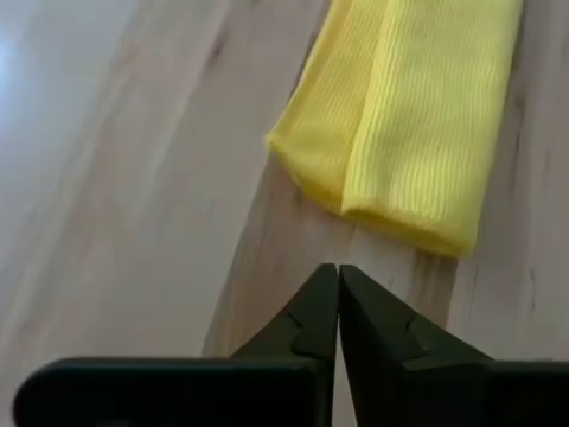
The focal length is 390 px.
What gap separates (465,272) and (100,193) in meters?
0.158

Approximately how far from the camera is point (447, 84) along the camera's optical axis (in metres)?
0.148

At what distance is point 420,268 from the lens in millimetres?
155

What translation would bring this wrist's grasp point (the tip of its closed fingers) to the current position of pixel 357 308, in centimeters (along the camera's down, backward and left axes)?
(0.0, 2.9, 0.2)

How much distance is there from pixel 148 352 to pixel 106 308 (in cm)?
2.5

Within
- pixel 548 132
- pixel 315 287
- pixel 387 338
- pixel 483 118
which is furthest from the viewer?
pixel 548 132

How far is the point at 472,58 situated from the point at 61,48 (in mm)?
190

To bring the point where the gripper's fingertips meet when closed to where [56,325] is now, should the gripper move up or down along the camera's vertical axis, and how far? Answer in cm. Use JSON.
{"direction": "down", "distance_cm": 2.4}

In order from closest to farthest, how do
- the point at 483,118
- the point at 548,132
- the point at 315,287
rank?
the point at 315,287 → the point at 483,118 → the point at 548,132

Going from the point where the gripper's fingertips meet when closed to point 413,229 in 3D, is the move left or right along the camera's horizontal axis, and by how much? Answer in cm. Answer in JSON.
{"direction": "right", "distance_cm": 3.1}

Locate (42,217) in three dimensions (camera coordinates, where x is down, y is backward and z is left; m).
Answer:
(0.002, -0.168, 0.102)

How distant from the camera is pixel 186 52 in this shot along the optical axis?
188 millimetres

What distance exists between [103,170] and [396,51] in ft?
0.440

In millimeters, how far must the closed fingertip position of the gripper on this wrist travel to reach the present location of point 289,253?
53

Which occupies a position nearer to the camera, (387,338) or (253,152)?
(387,338)

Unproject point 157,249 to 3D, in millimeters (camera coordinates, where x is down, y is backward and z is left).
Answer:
(15, -163, 53)

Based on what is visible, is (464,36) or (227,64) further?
(227,64)

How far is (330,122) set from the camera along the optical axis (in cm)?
15.5

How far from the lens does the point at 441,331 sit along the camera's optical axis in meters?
0.067

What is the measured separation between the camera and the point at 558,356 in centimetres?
14.3

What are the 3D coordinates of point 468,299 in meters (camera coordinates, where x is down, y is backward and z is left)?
(0.035, -0.151, -0.075)

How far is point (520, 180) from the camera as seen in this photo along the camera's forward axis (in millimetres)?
163

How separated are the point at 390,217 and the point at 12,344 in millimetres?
154

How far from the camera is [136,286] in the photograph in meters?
0.159

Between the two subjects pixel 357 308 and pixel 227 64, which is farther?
pixel 227 64

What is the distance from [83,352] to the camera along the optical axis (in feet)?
0.502

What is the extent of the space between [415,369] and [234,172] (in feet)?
0.430
